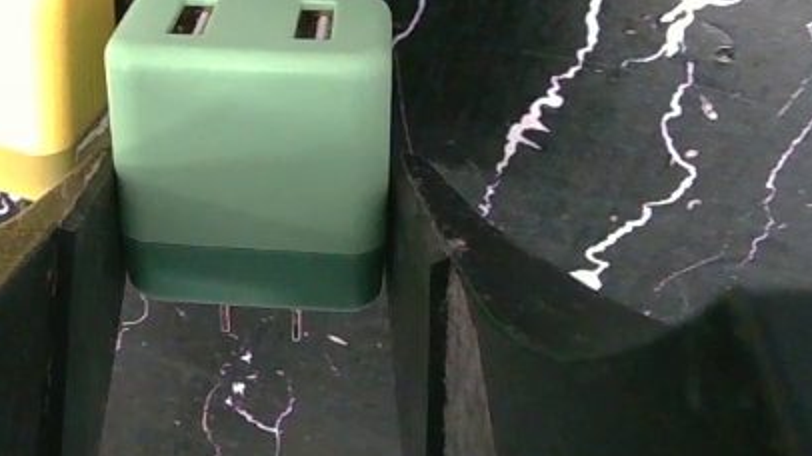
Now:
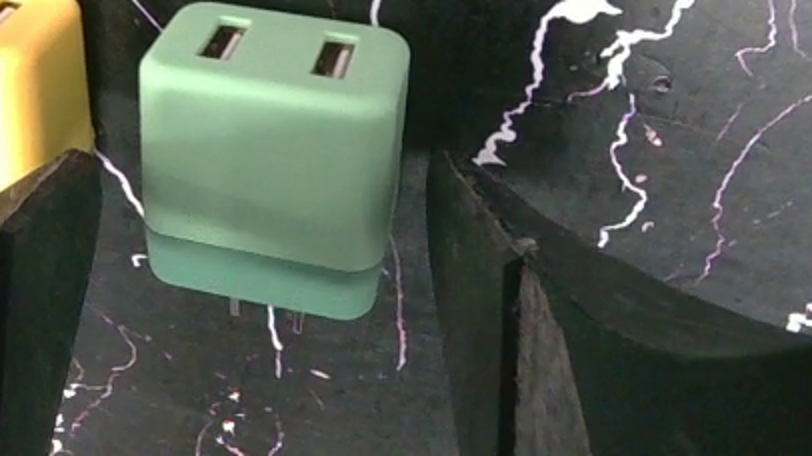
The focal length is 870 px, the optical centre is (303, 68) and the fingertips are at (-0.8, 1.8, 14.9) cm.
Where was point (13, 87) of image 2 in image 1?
[42, 21]
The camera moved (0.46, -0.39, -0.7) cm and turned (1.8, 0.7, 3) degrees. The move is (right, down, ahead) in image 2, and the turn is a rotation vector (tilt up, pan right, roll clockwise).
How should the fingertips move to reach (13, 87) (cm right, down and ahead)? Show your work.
Match in image 1: (42, 21)
Lens distortion: small
Corrected for the turn = (42, 21) rotated by (-1.8, -0.7, -3) degrees = (29, 62)
Disparity in y = 62 - 87 = -25 px
Pixels from centre = 62 - 68 = -6 px
Depth = (focal length * move down - pixels from centre * move ahead) / disparity = (870 * (-0.39) - (-6) * (-0.7)) / (-25) = (-339.3 - 4.2) / (-25) = -343.5 / (-25) = 13.7 cm
Right of the camera = (x - centre x) * depth / focal length = (13 - 303) * 13.7 / 870 = -4.6 cm
Down from the camera = (y - centre y) * depth / focal length = (87 - 68) * 13.7 / 870 = 0.3 cm
Offset = (right, down, depth) - fingertips = (-4.6, 0.3, 13.7) - (-0.8, 1.8, 14.9) = (-3.8, -1.5, -1.2) cm
Between the fingers? no
